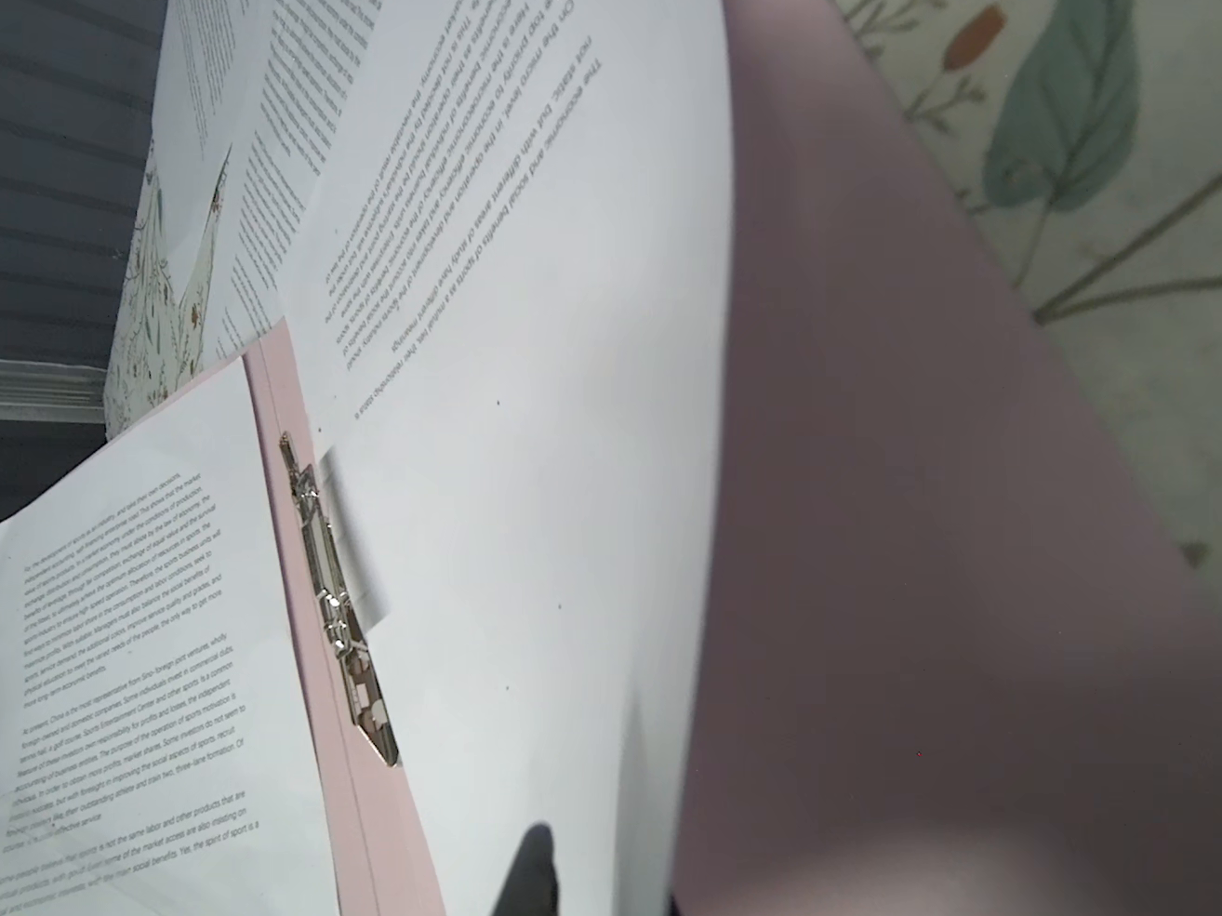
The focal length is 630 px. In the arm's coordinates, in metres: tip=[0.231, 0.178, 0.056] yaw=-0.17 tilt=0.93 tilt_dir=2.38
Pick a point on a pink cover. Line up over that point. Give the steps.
Pink cover: pixel (1023, 856)
Where the gripper would land: (736, 779)
Gap right in the image ≈ 0.046 m
Gap up in the image ≈ 0.003 m
Image right, in the arm's axes = (cos(yaw), sin(yaw)) = (cos(-0.17), sin(-0.17)) = (0.986, -0.169)
Image up, in the arm's axes = (-sin(yaw), cos(yaw)) = (0.169, 0.986)
Move = gap right * image right + gap up * image up = 0.046 * (0.986, -0.169) + 0.003 * (0.169, 0.986) = (0.046, -0.005) m
Target = tip + move = (0.231, 0.178) + (0.046, -0.005) = (0.277, 0.173) m
Length of the move = sqrt(0.046^2 + (-0.005)^2) = 0.046 m
Lined up to begin with (within 0.02 m)? 0.046 >= 0.02, so no
